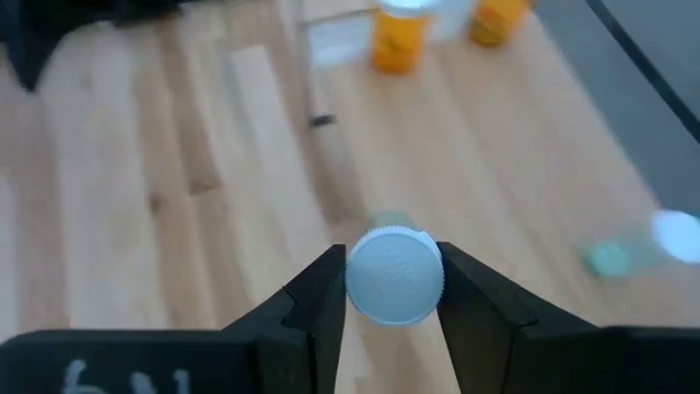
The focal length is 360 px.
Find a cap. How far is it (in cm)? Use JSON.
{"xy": [395, 274], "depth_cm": 9.1}
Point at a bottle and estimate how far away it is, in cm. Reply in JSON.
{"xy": [397, 43], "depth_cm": 25.1}
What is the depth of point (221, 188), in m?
0.393
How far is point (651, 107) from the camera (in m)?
1.454
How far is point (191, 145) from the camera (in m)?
0.411
